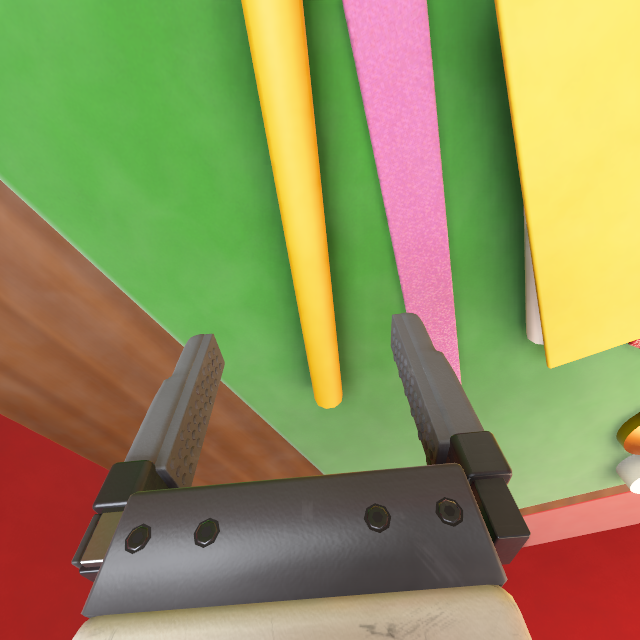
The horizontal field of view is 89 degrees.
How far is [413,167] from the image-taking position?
0.205 m

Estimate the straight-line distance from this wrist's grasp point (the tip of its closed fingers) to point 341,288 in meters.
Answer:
0.138

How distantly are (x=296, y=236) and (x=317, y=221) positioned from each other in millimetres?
16

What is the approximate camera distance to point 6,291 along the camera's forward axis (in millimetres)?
276

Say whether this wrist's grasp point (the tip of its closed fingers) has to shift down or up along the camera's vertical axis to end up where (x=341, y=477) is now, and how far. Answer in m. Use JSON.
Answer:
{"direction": "down", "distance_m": 0.024}

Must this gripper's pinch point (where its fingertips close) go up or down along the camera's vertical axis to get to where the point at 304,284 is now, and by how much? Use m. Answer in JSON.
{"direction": "up", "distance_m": 0.033}

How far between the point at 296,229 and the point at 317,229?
0.045 ft

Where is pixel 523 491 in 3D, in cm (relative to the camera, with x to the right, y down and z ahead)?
(31.4, 26.5, 49.9)

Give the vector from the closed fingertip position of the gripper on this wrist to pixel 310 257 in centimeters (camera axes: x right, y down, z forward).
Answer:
(0.0, -4.9, 8.4)

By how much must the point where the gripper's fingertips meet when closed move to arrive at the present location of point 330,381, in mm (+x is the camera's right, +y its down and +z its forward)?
(16, 47, 159)

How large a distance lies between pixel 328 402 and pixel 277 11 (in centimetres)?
27.1

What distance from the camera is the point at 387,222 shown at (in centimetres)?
23.0

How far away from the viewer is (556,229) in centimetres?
20.5

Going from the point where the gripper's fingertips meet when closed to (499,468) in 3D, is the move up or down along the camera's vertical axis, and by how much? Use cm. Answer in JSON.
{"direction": "down", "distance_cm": 2.5}

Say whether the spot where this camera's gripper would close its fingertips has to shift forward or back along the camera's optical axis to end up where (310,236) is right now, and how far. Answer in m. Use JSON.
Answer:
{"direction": "forward", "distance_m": 0.075}

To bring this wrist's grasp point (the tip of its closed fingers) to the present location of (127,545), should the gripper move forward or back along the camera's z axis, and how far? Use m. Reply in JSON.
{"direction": "back", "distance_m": 0.071}

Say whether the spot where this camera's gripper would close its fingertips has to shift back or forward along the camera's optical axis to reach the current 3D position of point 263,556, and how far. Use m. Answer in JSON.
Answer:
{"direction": "back", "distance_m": 0.074}

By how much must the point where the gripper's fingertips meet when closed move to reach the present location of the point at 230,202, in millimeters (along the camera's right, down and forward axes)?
(-54, -87, 87)

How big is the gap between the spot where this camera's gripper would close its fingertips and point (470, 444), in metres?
0.071

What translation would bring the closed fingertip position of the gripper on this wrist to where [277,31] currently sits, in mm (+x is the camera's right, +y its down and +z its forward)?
(-13, -138, 16)
